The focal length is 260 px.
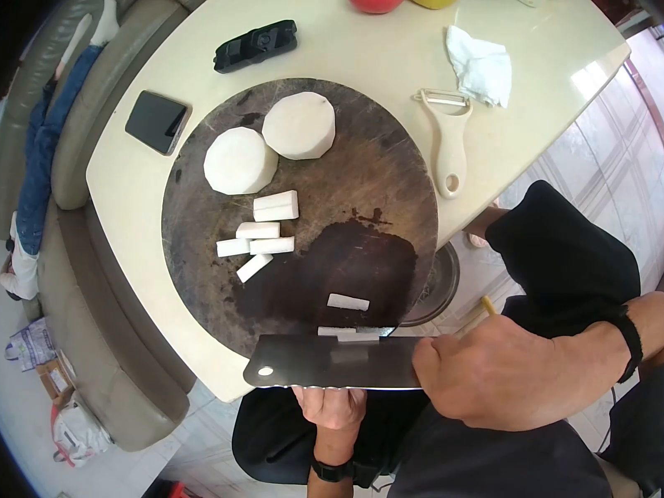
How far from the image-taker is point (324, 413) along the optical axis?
198 millimetres

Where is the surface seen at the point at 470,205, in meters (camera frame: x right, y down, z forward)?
(0.146, -0.049, 0.240)

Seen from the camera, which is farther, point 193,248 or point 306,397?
point 193,248

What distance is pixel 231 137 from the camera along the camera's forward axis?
0.20m

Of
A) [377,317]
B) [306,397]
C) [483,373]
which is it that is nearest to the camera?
[483,373]

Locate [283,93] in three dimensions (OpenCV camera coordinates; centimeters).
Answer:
(-5.2, -15.8, 22.1)

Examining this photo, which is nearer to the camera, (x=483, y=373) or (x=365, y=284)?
(x=483, y=373)

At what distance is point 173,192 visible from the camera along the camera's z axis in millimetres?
259

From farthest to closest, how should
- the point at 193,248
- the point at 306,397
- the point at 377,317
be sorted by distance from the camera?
the point at 193,248
the point at 377,317
the point at 306,397

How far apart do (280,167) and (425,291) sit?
61.3cm

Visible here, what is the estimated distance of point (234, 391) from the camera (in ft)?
1.09

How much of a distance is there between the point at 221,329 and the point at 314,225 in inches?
6.48

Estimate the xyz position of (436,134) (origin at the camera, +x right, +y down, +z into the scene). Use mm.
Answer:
(108, -124, 236)

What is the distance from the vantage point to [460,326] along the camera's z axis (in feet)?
2.37

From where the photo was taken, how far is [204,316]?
0.27 m

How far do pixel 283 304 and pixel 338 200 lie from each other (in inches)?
4.60

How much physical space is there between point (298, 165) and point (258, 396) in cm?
37.5

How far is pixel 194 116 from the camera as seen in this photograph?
11.27 inches

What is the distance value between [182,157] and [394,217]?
24.9cm

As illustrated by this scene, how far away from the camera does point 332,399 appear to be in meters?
0.20

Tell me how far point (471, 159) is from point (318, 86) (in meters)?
0.17

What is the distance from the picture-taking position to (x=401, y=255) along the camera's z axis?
0.731 ft

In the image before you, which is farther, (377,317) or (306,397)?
(377,317)
